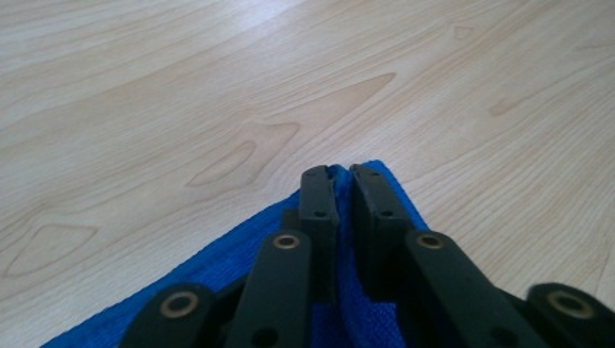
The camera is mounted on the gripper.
Need depth of the spot at (527, 122) from the camera. Tell me briefly. Answer: The depth is 19 cm.
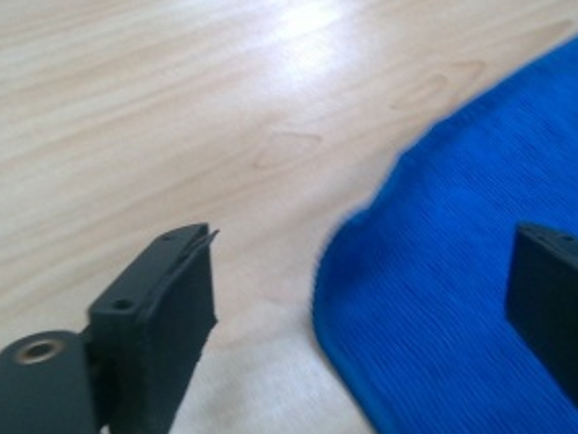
Need depth of the spot at (223, 332) from the camera. Tell me briefly. Answer: The depth is 14 cm.
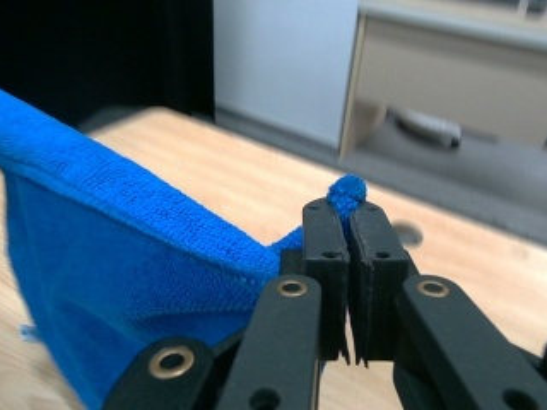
Need depth of the spot at (380, 286) from the camera. Tell me briefly. Answer: The depth is 7 cm.
